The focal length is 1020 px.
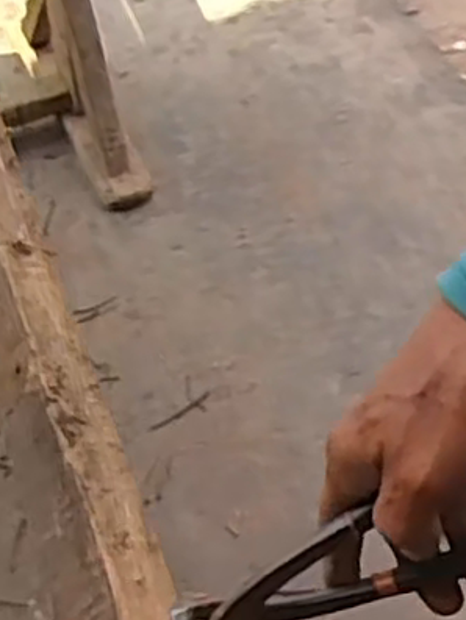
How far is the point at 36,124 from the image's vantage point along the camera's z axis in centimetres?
184.9

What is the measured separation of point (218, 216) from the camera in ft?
5.719

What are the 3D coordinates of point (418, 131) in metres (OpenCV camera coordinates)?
(0.326, -0.311, 1.863)

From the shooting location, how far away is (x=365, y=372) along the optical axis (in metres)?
1.528

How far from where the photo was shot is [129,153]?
1.792 m

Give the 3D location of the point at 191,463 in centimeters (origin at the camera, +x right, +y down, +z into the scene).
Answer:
(-5.9, 22.0, 144.0)

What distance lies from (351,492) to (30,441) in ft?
0.663

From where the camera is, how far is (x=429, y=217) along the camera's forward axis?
5.770ft

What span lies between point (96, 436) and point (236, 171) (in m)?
1.291

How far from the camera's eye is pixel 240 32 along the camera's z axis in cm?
208.8

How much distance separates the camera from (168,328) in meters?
1.585

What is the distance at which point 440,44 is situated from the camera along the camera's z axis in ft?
6.747

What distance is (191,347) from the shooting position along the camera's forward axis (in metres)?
1.562

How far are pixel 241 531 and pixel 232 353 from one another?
30.4cm

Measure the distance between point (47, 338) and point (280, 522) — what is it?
0.842 m

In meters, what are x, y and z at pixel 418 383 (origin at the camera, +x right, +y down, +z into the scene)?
(0.072, 0.029, 0.397)

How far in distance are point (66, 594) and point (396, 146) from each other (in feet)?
4.774

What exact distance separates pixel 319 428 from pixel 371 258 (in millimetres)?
354
